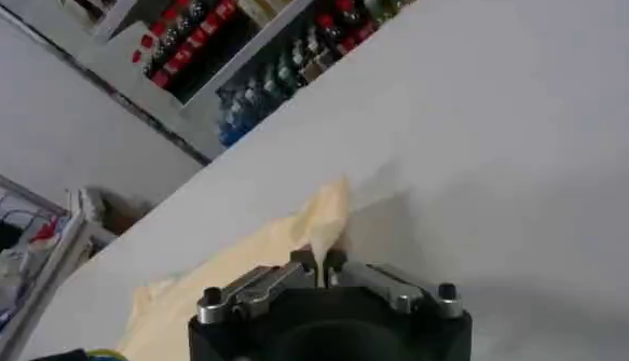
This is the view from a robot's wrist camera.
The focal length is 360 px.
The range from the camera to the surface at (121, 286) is 48.4 cm.
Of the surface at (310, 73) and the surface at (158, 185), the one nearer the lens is the surface at (310, 73).
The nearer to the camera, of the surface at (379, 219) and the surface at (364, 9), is the surface at (379, 219).
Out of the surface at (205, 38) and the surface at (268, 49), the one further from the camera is the surface at (268, 49).
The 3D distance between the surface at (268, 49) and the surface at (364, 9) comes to 42.0 cm.
